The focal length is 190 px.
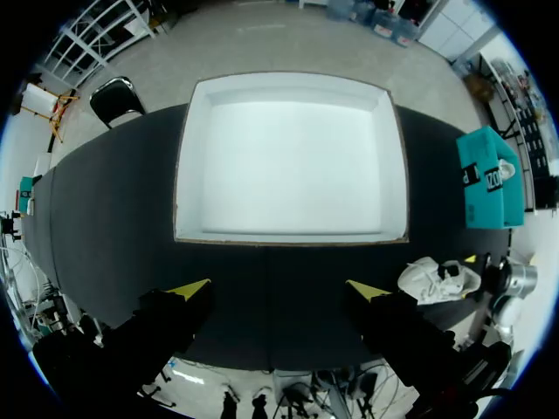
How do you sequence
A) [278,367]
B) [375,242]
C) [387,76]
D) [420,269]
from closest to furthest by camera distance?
1. [375,242]
2. [420,269]
3. [278,367]
4. [387,76]

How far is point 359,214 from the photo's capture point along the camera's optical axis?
1.147 feet

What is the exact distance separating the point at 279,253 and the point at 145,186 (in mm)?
352

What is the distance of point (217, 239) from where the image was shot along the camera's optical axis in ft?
0.842

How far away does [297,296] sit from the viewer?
1.149 ft

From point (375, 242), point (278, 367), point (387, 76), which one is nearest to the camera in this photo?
point (375, 242)

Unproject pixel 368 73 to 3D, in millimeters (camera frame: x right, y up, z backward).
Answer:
(718, 1140, -1043)

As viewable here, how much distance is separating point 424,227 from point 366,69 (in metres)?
1.448

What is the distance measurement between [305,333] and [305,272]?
0.504 feet

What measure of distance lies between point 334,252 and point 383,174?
0.192 metres

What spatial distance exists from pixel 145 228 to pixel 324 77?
1.628 feet

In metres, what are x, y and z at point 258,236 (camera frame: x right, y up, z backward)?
(-0.036, -0.038, -0.318)

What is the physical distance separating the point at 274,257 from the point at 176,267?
22.1 cm

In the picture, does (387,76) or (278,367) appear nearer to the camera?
(278,367)

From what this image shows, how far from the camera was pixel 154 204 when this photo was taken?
35.3 centimetres

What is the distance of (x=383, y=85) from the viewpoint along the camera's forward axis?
1.020m

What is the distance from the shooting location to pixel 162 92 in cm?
115.1

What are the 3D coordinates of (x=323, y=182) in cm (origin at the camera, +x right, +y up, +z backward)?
(8.6, 6.3, -35.1)

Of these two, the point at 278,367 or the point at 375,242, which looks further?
the point at 278,367

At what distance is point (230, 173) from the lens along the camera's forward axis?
1.151ft

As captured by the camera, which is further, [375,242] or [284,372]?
[284,372]

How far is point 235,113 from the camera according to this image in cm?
35.2

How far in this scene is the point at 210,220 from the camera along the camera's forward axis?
0.348m
